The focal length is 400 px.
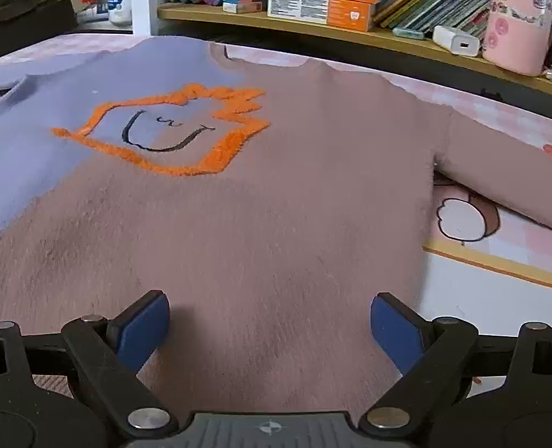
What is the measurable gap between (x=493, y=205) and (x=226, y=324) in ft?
0.661

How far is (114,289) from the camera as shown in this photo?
15.7cm

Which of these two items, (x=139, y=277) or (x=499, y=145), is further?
(x=499, y=145)

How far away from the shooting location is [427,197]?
0.231m

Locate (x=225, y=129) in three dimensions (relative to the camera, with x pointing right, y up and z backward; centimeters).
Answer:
(-3.6, 6.8, -28.8)

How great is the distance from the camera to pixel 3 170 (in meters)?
0.220

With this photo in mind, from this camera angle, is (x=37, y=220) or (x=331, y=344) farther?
(x=37, y=220)

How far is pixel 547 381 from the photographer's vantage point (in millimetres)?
59

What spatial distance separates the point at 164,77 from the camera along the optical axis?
382 millimetres

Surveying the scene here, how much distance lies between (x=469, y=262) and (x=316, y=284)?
0.095m

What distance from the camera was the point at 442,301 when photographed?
0.182 metres

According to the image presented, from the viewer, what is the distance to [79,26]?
0.695 metres

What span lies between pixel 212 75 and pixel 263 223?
252 mm

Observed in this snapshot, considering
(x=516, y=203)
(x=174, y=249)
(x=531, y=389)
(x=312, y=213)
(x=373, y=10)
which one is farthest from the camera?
(x=373, y=10)

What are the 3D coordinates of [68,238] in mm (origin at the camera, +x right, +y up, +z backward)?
(-98, -8, -175)

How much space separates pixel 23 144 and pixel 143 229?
14.2 centimetres

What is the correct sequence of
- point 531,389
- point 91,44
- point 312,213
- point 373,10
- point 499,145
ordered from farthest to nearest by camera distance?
point 91,44
point 373,10
point 499,145
point 312,213
point 531,389

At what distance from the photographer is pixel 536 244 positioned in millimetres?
218

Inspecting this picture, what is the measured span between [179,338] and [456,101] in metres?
0.403

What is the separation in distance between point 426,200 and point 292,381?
5.59 inches

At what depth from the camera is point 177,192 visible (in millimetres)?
209

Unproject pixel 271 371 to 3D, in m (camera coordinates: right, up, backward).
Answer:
(-0.001, -0.053, -0.139)

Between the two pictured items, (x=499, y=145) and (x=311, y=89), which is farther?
(x=311, y=89)
